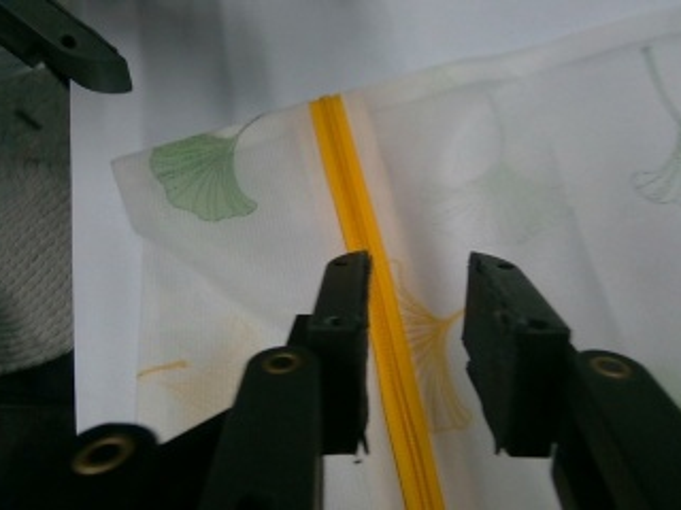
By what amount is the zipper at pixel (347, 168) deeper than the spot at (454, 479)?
4.0 cm.
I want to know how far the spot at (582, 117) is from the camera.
16.6 cm.
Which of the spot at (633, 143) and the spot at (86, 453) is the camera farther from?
The spot at (633, 143).
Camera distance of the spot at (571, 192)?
15.7 cm.
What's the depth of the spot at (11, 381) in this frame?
27.7 cm.
